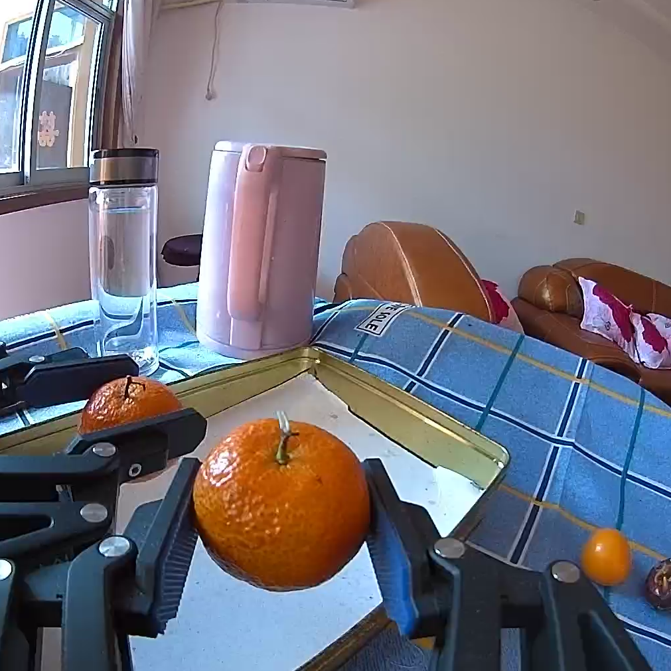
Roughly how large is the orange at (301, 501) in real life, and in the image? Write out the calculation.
Real span ≈ 4.2 cm
Edge pixels: (194, 513), (368, 494)
Apparent span = √((368 − 194)² + (513 − 494)²) = 175 px
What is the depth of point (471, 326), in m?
0.414
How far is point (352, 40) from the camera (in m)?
1.851
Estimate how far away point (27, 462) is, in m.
0.098
